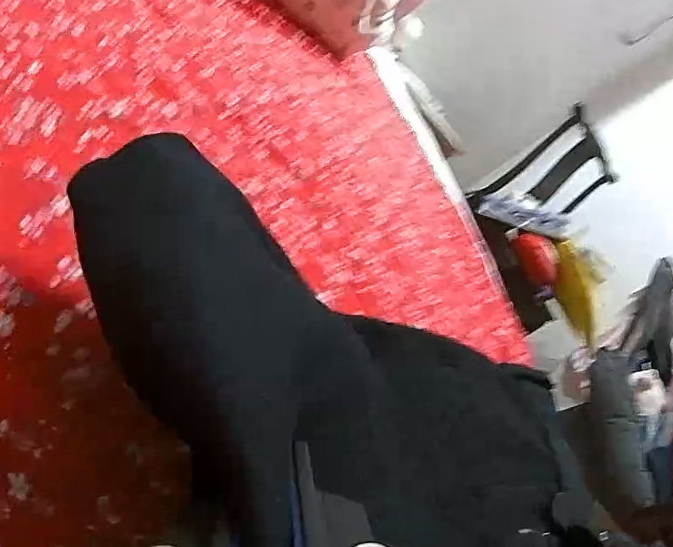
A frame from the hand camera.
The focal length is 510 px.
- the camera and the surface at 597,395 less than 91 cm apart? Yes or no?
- No
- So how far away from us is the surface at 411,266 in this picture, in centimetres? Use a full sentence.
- Measured from the camera, the surface at 411,266 is 61.0 cm away.
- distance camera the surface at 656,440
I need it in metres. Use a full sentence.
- The surface at 656,440 has a depth from the camera of 1.141 m.
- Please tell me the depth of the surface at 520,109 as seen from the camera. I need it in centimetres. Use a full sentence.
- Along the camera's viewing axis, the surface at 520,109 is 217.7 cm out.
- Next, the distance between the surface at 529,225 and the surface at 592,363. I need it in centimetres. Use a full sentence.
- In the real scene, the surface at 529,225 and the surface at 592,363 are separated by 56.8 cm, point to point.
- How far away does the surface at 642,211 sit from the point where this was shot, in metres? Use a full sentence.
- Seen from the camera, the surface at 642,211 lies at a depth of 2.076 m.
